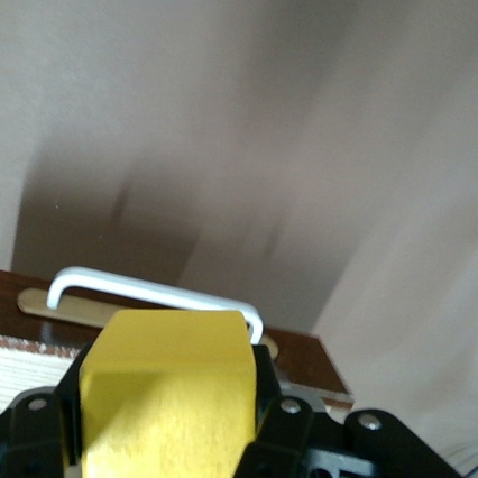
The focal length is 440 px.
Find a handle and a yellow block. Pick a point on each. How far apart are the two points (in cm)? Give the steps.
Handle: at (73, 276), depth ≈ 30.1 cm
Yellow block: at (167, 376), depth ≈ 12.0 cm
Offset in the image plane ≈ 8.2 cm
Depth offset = 30.1 - 12.0 = 18.1 cm
Total distance = √(offset in the image plane² + depth offset²) = √(8.2² + 18.1²) = 19.9 cm
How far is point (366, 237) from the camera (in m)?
0.478
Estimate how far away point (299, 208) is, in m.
0.456
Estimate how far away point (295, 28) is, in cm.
38.0
